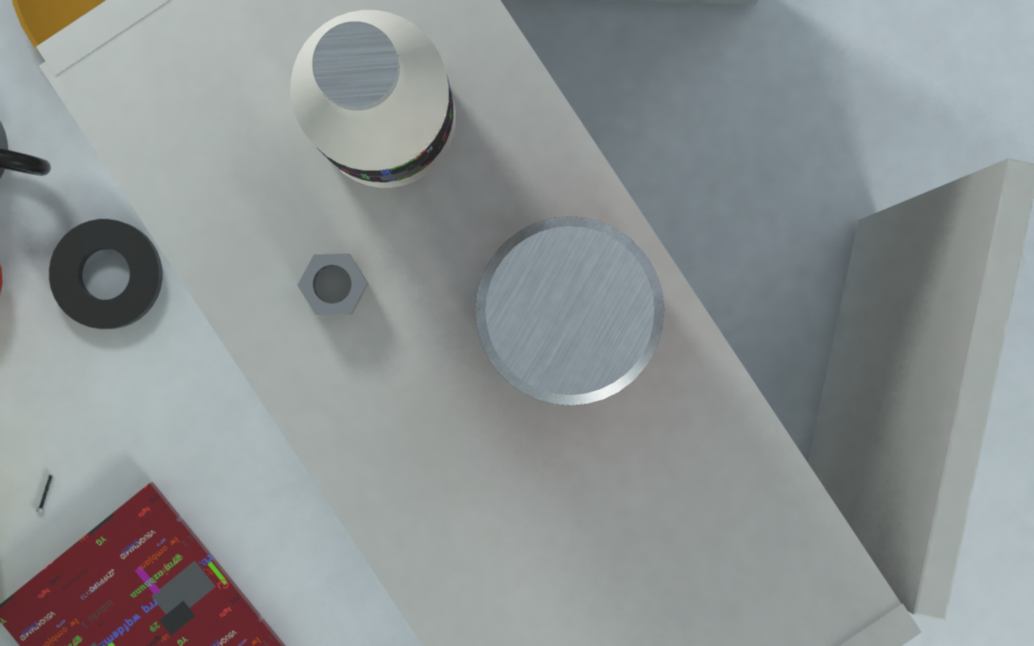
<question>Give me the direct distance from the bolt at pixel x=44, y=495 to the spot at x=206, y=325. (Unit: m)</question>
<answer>0.15</answer>
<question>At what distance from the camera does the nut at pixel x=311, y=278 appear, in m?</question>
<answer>1.24</answer>
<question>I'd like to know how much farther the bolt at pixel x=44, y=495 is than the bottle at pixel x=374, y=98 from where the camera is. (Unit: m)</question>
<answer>0.79</answer>
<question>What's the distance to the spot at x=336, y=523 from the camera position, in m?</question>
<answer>1.82</answer>
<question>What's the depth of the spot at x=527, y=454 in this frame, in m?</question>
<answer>1.26</answer>
